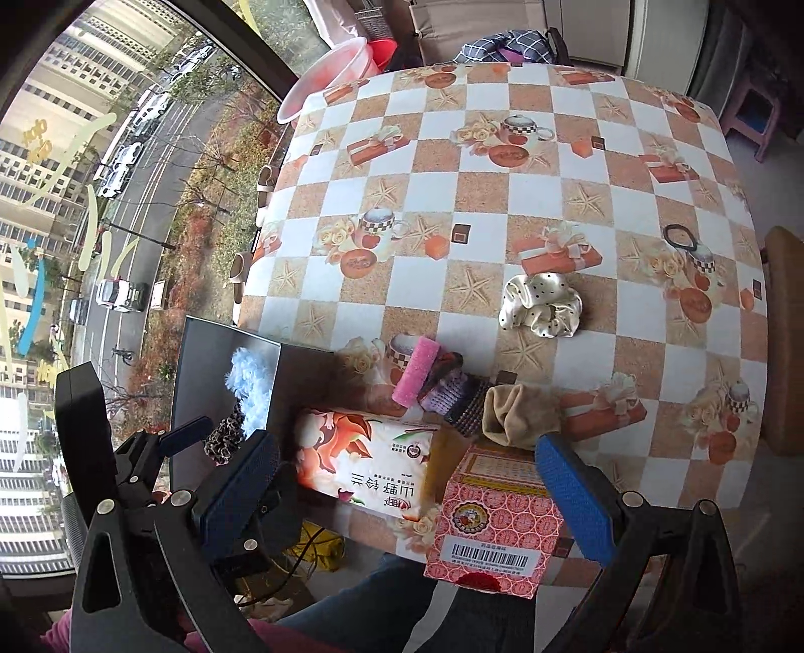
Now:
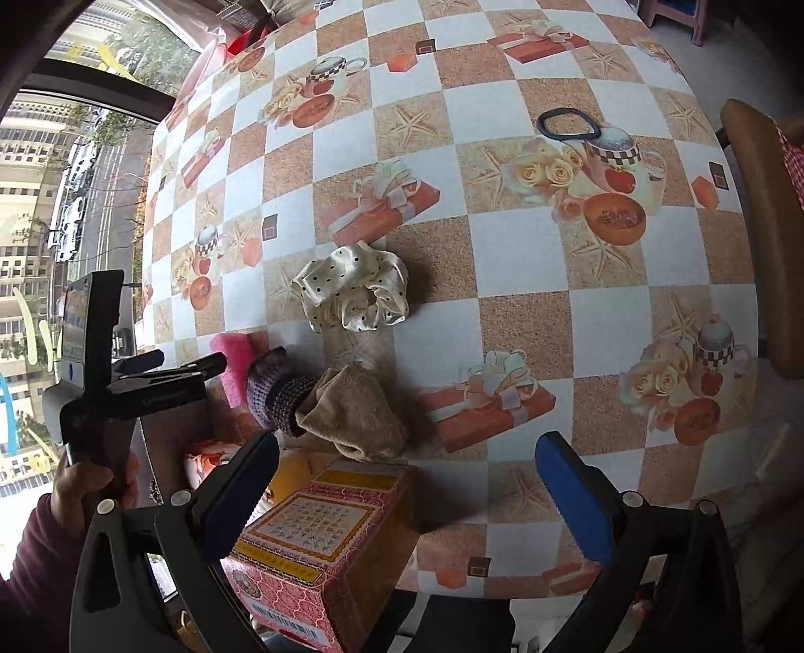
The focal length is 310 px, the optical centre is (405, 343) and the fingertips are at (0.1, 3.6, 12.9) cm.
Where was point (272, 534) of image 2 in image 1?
[489, 474]
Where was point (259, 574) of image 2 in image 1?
[503, 500]
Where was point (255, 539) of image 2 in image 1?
[479, 476]
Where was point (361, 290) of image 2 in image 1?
[549, 307]
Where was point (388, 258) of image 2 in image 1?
[572, 291]
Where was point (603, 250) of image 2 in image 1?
[686, 323]
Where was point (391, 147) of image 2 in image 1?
[572, 213]
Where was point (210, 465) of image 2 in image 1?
[349, 424]
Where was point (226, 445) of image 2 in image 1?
[356, 411]
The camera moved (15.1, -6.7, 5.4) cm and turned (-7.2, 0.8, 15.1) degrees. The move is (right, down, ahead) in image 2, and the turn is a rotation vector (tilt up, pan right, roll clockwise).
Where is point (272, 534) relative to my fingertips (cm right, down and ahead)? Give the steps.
In image 1: (489, 474)
Lens distortion: too large to triangulate
Depth ≈ 14.7 cm
Right of the camera ≈ -7.9 cm
Down from the camera ≈ 11.4 cm
Offset = (right, down, depth) - fingertips = (-7.9, 11.4, 14.7) - (0.1, 3.6, 12.9) = (-8.0, 7.8, 1.8) cm
Between the fingers? no
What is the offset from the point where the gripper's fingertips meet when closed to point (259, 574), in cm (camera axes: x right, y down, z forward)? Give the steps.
In image 1: (503, 500)
Lens distortion: too large to triangulate
Depth ≈ 11.5 cm
Right of the camera ≈ -7.7 cm
Down from the camera ≈ 12.1 cm
Offset = (right, down, depth) - fingertips = (-7.7, 12.1, 11.5) - (0.1, 3.6, 12.9) = (-7.8, 8.5, -1.4) cm
Between the fingers? no
